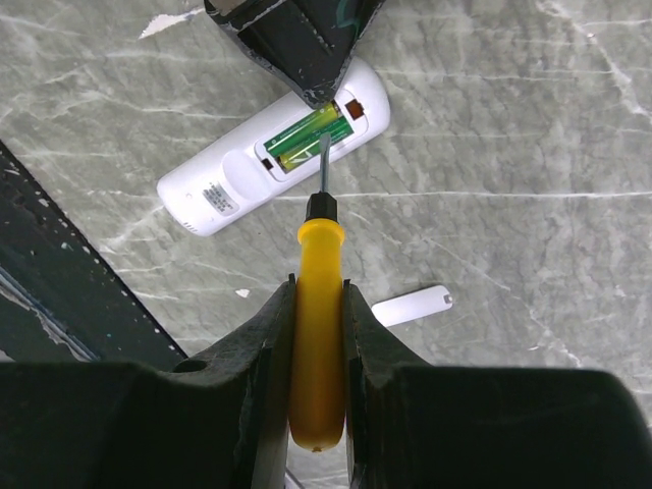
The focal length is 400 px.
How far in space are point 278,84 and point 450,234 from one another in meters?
0.15

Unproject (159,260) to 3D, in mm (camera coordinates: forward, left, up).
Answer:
(277, 120, -12)

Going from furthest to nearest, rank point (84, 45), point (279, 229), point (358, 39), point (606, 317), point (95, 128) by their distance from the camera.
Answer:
point (606, 317)
point (279, 229)
point (95, 128)
point (84, 45)
point (358, 39)

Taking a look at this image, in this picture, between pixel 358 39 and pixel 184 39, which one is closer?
pixel 358 39

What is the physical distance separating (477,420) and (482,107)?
0.783 feet

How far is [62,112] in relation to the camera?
0.22m

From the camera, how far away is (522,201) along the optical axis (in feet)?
0.90

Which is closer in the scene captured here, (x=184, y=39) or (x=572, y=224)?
(x=184, y=39)

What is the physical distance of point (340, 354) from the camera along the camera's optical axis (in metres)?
0.08

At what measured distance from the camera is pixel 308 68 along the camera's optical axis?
0.567 feet

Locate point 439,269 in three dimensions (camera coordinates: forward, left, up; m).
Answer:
(0.302, -0.080, -0.020)

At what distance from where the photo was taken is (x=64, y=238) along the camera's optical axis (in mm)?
261

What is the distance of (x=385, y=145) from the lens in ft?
0.80

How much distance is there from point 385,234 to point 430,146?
0.222 ft

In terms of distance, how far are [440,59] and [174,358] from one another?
0.965ft

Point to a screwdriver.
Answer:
[318, 336]

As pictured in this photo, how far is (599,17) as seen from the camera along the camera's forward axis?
0.21 metres

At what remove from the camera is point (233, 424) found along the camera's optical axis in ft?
0.15

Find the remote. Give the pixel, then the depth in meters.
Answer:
[255,173], 0.226 meters
